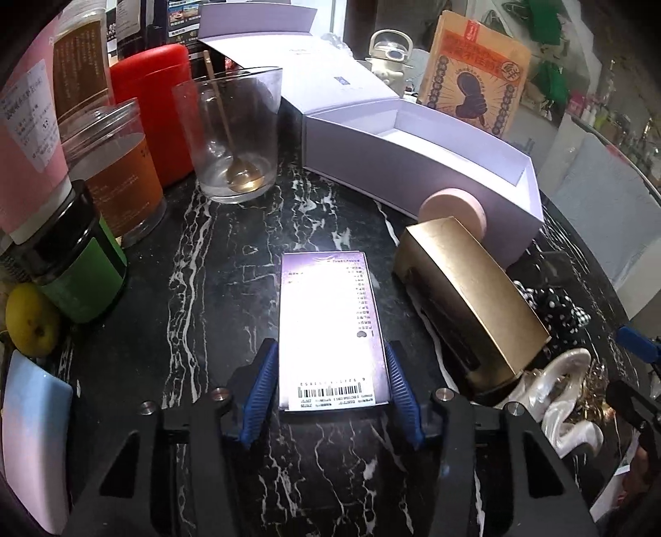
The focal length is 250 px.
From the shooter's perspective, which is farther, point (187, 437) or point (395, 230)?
point (395, 230)

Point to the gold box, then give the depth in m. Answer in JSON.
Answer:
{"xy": [471, 298], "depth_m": 0.109}

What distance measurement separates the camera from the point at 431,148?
313 mm

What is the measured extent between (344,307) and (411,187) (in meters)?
0.12

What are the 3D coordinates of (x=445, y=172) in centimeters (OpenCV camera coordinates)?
(8.4, -7.9, 16.0)

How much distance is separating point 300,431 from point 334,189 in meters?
0.19

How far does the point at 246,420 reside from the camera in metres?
0.07

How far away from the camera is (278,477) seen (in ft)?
0.29

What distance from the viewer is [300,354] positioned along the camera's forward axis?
0.11 m

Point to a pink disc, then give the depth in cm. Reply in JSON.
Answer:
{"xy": [452, 207], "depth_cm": 15.2}

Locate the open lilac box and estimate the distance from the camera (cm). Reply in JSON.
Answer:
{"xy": [413, 165], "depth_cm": 17.4}

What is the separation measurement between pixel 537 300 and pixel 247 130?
21.7 centimetres

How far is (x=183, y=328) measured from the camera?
12.9cm

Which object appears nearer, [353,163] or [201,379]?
[201,379]

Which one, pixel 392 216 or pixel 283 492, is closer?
pixel 283 492

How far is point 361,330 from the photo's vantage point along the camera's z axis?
0.382 ft

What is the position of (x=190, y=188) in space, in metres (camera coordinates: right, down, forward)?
(-0.139, -0.090, 0.214)

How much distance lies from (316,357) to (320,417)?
3.1 cm

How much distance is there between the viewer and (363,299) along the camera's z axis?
5.01 inches

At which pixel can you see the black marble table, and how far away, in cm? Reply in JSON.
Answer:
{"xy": [231, 256], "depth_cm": 16.4}

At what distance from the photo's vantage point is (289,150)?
0.885ft
